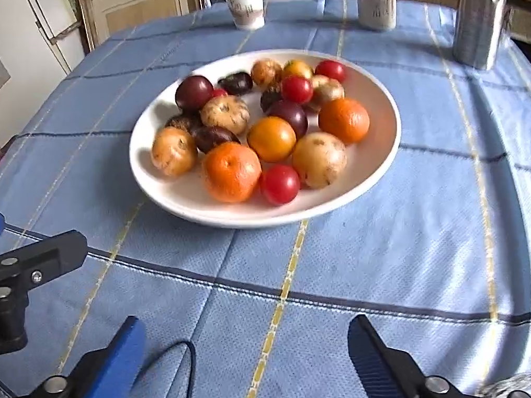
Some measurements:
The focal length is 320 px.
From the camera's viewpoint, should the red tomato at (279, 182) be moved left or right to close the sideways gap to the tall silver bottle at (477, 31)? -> Right
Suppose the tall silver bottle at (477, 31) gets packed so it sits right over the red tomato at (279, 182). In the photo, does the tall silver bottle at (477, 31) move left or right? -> Left
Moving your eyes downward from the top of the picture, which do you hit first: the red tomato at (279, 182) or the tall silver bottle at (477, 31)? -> The tall silver bottle
